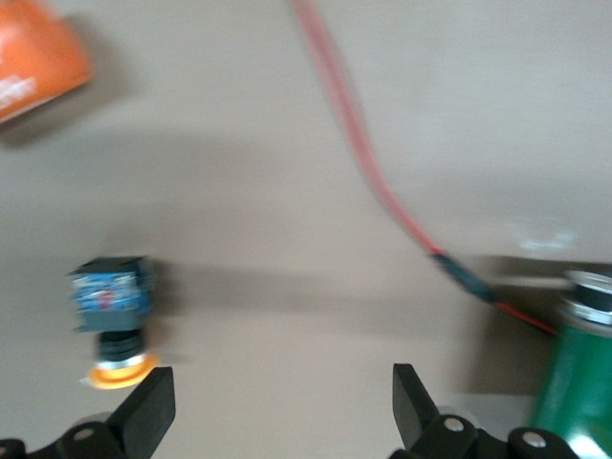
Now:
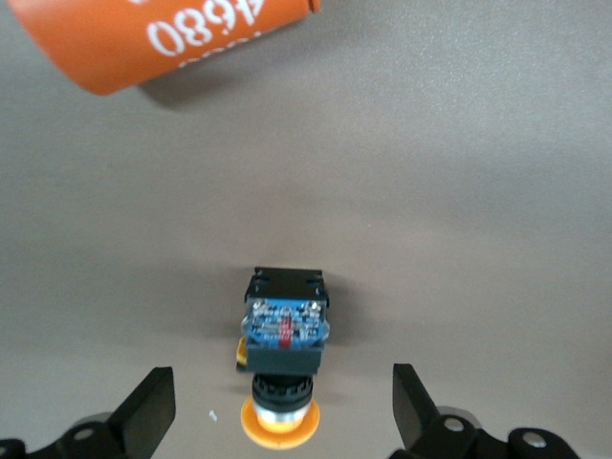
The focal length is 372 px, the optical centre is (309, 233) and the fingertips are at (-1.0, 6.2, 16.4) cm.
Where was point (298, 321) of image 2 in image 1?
[115, 288]
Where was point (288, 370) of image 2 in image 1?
[116, 326]
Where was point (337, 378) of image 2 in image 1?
[176, 341]
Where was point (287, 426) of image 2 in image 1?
[125, 370]
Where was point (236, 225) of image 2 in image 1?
[73, 228]
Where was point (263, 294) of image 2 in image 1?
[83, 271]
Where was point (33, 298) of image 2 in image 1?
out of view
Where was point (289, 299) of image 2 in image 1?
[104, 273]
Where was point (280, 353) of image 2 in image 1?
[105, 313]
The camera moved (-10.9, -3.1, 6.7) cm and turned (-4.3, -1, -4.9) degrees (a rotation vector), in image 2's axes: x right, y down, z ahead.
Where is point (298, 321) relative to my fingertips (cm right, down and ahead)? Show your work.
In image 1: (115, 288)
Lens distortion: small
With the camera's turn undone = (115, 288) rotated by (4.3, 1, 4.9) degrees = (122, 243)
Shift in x = 122 − 298 = -176 px
Pixels from centre = 122 − 309 = -187 px
Depth = (focal length × move right − pixels from centre × move ahead) / shift = (372 × (-10.9) − (-187) × 6.7) / (-176) = (-4054.8 − (-1252.9)) / (-176) = -2801.9 / (-176) = 15.9 cm
Right of the camera = (x − centre x) × depth / focal length = (298 − 309) × 15.9 / 372 = -0.5 cm
Down from the camera = (y − centre y) × depth / focal length = (321 − 233) × 15.9 / 372 = 3.8 cm
From the fingertips = (right, down, depth) − fingertips = (-0.5, 3.8, 15.9) − (-1.0, 6.2, 16.4) = (0.5, -2.4, -0.5) cm
Between the fingers? no
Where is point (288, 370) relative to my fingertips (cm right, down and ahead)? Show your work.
In image 1: (116, 326)
Lens distortion: small
With the camera's turn undone = (116, 326) rotated by (4.3, 1, 4.9) degrees = (121, 280)
Shift in x = 121 − 288 = -167 px
Pixels from centre = 121 − 309 = -188 px
Depth = (focal length × move right − pixels from centre × move ahead) / shift = (372 × (-10.9) − (-188) × 6.7) / (-167) = (-4054.8 − (-1259.6)) / (-167) = -2795.2 / (-167) = 16.7 cm
Right of the camera = (x − centre x) × depth / focal length = (288 − 309) × 16.7 / 372 = -0.9 cm
Down from the camera = (y − centre y) × depth / focal length = (370 − 233) × 16.7 / 372 = 6.2 cm
From the fingertips = (right, down, depth) − fingertips = (-0.9, 6.2, 16.7) − (-1.0, 6.2, 16.4) = (0.1, 0.0, 0.3) cm
Between the fingers? yes
